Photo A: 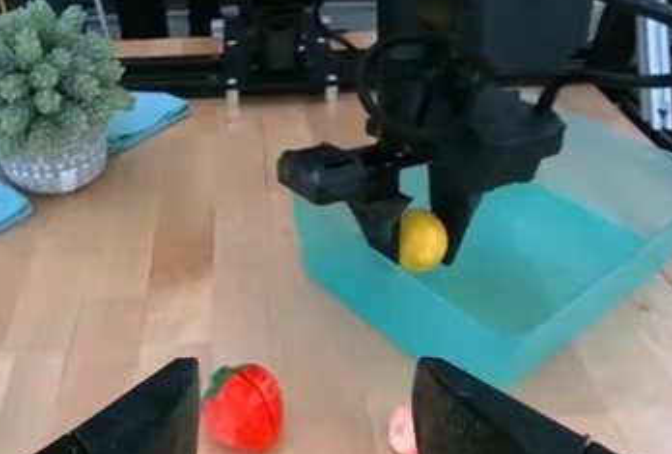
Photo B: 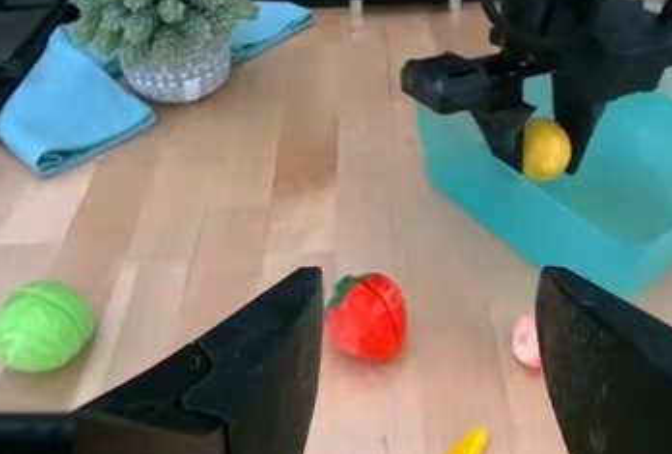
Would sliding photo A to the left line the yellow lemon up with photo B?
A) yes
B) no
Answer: B
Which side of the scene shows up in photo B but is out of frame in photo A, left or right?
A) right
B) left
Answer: B
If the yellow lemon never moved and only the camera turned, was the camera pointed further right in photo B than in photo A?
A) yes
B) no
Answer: B
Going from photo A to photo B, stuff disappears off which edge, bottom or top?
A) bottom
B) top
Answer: B
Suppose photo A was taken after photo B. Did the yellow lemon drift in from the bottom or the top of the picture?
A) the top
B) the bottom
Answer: A
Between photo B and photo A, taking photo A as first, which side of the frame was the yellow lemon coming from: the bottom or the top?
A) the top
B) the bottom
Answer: B
